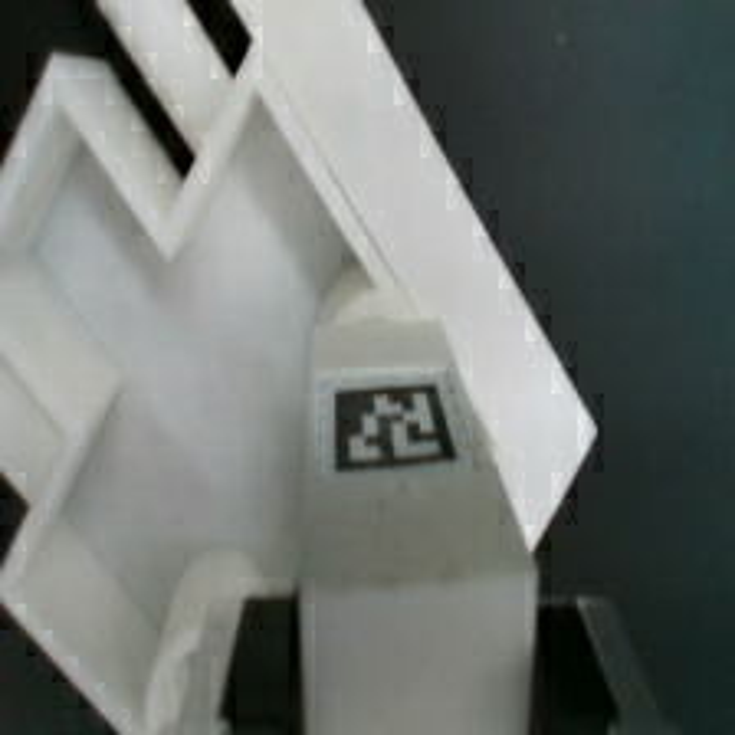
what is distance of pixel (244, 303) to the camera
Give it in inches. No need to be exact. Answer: Approximately 6 inches.
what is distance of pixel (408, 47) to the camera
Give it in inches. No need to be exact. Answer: Approximately 6 inches.
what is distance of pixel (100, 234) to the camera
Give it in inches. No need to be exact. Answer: Approximately 6 inches.
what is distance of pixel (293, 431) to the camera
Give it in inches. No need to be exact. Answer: Approximately 6 inches.
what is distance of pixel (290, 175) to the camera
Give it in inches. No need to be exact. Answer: Approximately 6 inches.
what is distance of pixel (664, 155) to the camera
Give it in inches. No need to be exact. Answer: Approximately 6 inches.
